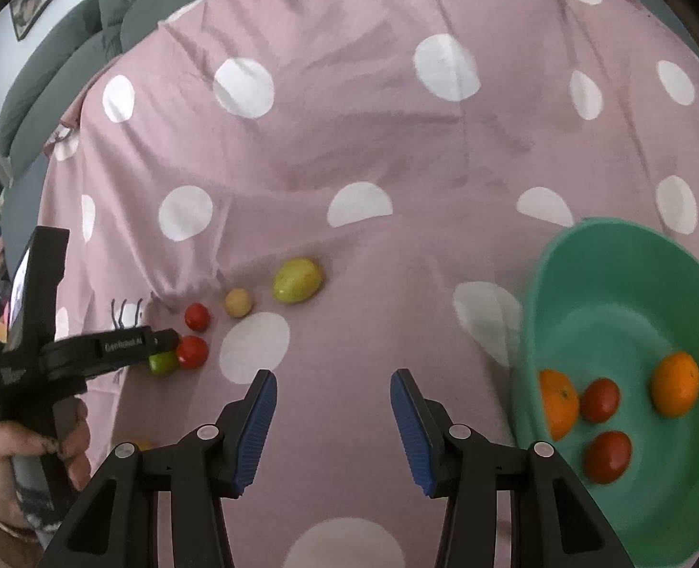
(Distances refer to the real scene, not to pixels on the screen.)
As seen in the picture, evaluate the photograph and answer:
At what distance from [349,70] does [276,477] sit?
333 mm

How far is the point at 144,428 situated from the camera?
0.187 meters

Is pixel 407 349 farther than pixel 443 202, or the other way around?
pixel 443 202

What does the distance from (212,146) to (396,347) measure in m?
0.277

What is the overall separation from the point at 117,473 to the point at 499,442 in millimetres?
151

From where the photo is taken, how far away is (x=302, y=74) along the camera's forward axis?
0.225 meters

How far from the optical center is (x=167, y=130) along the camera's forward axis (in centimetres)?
25.9

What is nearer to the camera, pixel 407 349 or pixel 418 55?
pixel 407 349

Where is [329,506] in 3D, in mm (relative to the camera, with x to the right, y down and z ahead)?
(-10, 128, 134)

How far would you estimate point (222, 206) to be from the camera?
0.303m

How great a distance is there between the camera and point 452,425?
7.9 centimetres

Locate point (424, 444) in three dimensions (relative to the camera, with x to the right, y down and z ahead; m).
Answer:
(0.022, 0.045, 0.072)

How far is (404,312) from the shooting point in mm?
203

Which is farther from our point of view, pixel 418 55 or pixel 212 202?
pixel 212 202

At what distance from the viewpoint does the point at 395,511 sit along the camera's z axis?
4.88 inches

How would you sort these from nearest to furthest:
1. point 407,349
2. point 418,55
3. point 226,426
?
point 226,426 → point 407,349 → point 418,55

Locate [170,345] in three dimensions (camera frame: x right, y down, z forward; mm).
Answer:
(-153, 51, 214)

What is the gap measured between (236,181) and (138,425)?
27.0 centimetres

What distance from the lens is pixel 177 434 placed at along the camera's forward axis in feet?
0.611

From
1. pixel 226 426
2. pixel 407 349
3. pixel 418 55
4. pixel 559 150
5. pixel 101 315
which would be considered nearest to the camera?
pixel 226 426

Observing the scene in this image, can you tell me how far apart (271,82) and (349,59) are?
0.077m

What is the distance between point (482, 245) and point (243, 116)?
0.838 feet

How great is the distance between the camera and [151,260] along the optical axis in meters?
0.268
